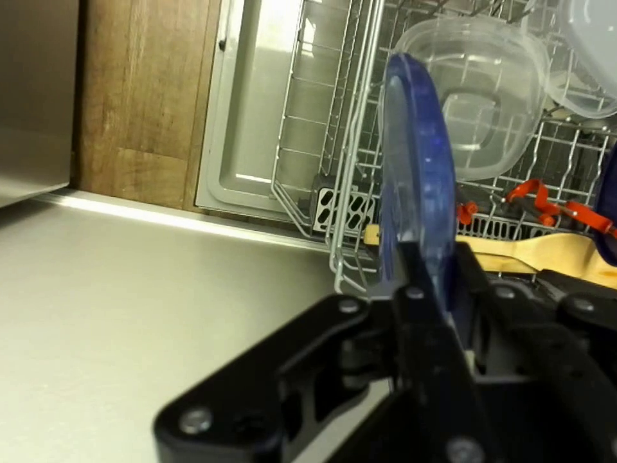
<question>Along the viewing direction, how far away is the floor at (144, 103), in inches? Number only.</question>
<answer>41.0</answer>
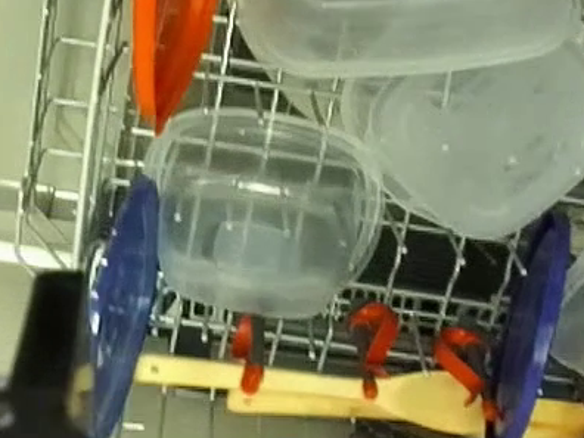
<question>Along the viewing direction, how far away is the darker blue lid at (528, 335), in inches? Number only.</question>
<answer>29.4</answer>
